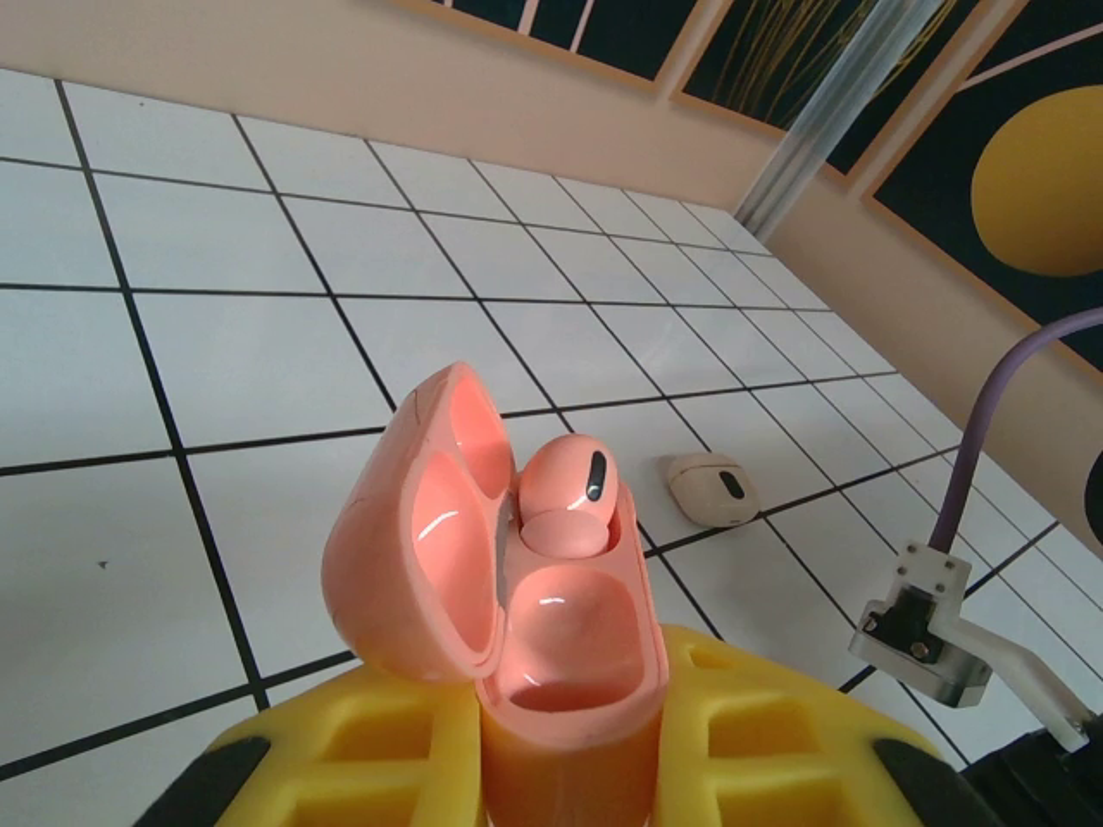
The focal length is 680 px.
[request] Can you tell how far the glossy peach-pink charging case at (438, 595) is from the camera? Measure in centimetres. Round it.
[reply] 7 centimetres
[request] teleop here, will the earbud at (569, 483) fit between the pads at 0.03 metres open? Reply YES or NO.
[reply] YES
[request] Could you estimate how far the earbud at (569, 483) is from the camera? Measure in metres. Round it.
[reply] 0.10 metres
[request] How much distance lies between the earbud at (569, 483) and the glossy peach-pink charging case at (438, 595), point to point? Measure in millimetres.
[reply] 31 millimetres
